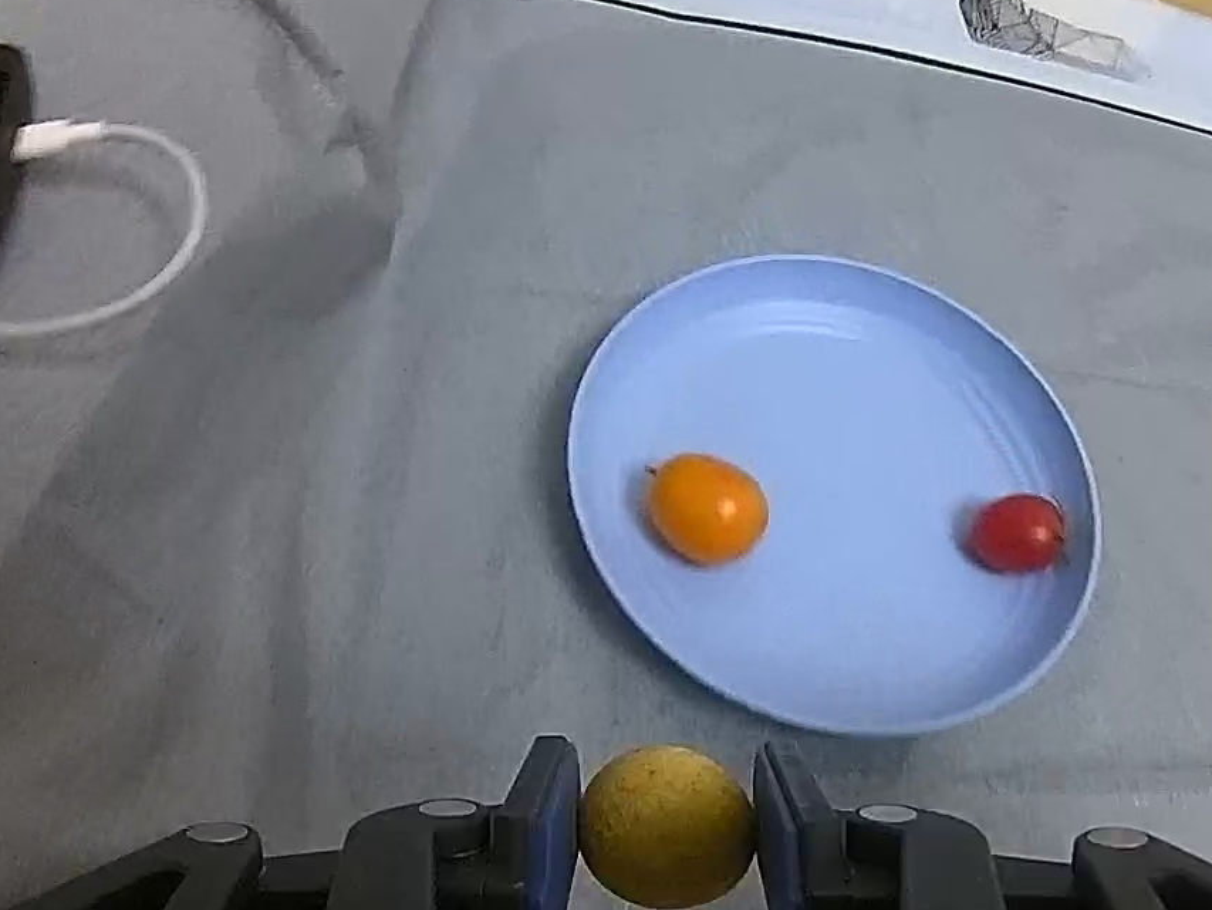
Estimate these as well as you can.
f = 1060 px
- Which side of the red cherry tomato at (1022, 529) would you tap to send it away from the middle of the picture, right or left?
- left
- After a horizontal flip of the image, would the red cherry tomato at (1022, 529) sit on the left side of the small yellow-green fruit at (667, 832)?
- yes
